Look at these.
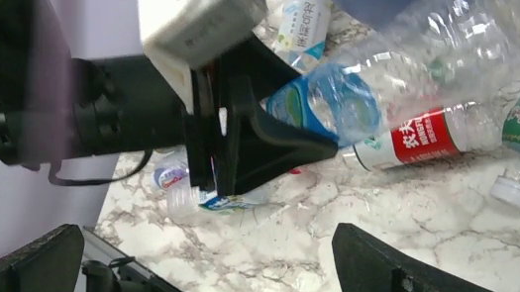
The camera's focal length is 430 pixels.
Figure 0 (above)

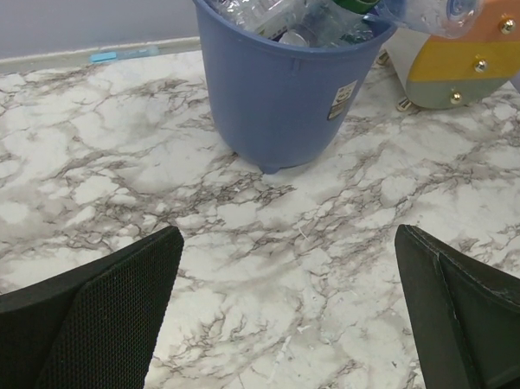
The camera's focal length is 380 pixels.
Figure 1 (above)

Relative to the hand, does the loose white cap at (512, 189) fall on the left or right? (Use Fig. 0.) Right.
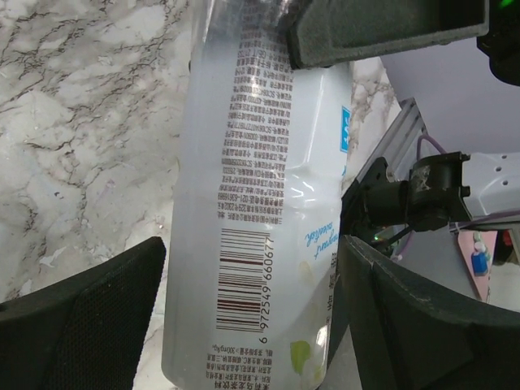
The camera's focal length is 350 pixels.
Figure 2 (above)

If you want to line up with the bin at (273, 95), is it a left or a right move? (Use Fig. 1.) Left.
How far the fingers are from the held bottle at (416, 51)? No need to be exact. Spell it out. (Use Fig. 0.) Two hundred two millimetres.
